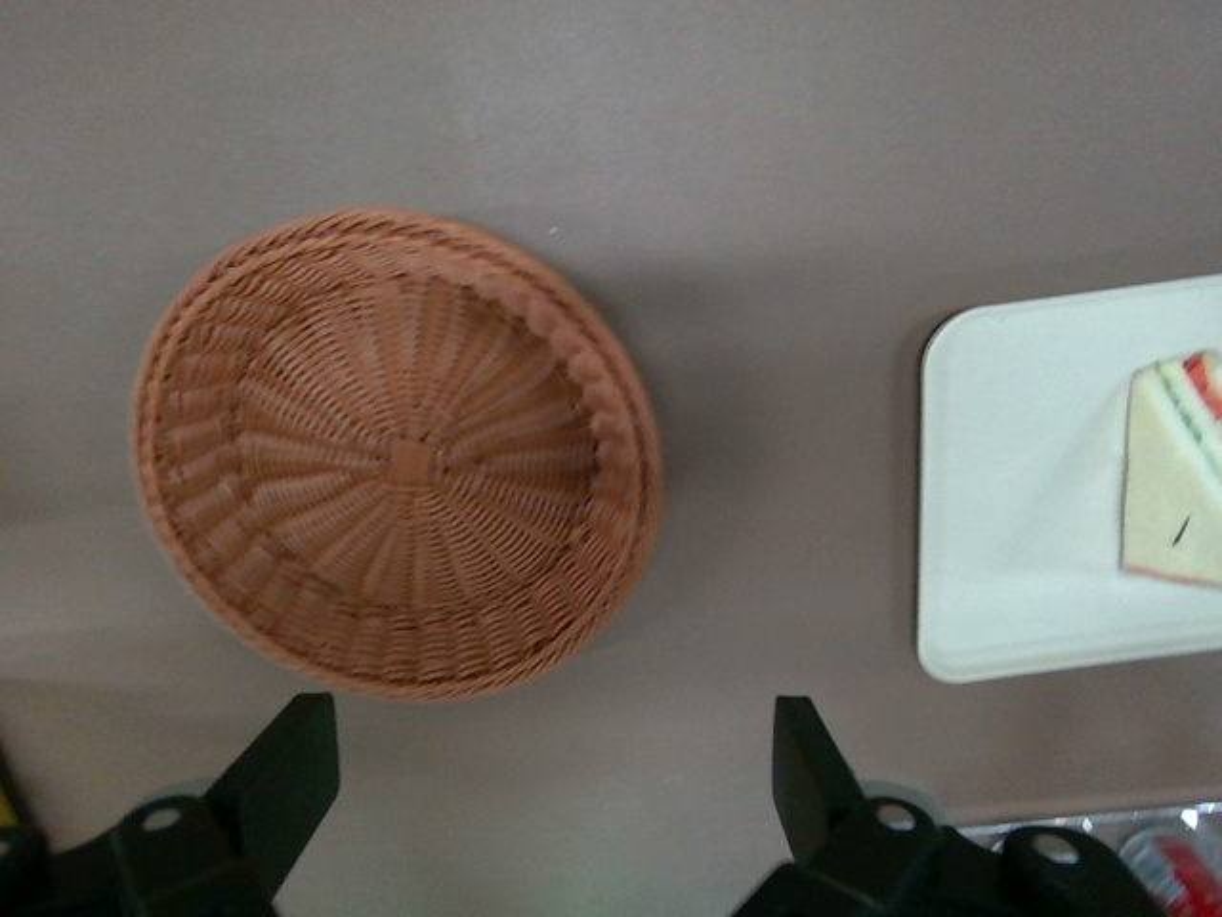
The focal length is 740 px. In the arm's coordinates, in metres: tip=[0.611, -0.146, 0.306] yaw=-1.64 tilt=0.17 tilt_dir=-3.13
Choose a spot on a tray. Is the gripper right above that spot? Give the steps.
Tray: at (1014, 478)
Spot straight below the gripper: (584, 400)
Error right in the picture ≈ 0.278 m
Error up in the picture ≈ -0.063 m
Picture right, in the arm's axes = (cos(yaw), sin(yaw)) = (cos(-1.64), sin(-1.64)) = (-0.069, -0.998)
Picture up, in the arm's axes = (-sin(yaw), cos(yaw)) = (0.998, -0.069)
Move = error right × picture right + error up × picture up = 0.278 × (-0.069, -0.998) + (-0.063) × (0.998, -0.069) = (-0.082, -0.273) m
New position = tip + move = (0.611, -0.146) + (-0.082, -0.273) = (0.529, -0.419) m
Distance to move = √((-0.082)² + (-0.273)²) = 0.285 m
Lined up (within 0.02 m)? 0.285 ≥ 0.02, so no
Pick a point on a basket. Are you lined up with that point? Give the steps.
Basket: at (400, 459)
Spot straight below the gripper: (584, 400)
Error right in the picture ≈ -0.114 m
Error up in the picture ≈ -0.039 m
Picture right, in the arm's axes = (cos(yaw), sin(yaw)) = (cos(-1.64), sin(-1.64)) = (-0.069, -0.998)
Picture up, in the arm's axes = (-sin(yaw), cos(yaw)) = (0.998, -0.069)
Move = error right × picture right + error up × picture up = -0.114 × (-0.069, -0.998) + (-0.039) × (0.998, -0.069) = (-0.031, 0.116) m
New position = tip + move = (0.611, -0.146) + (-0.031, 0.116) = (0.580, -0.030) m
Distance to move = √((-0.031)² + 0.116²) = 0.120 m
Lined up (within 0.02 m)? 0.120 ≥ 0.02, so no
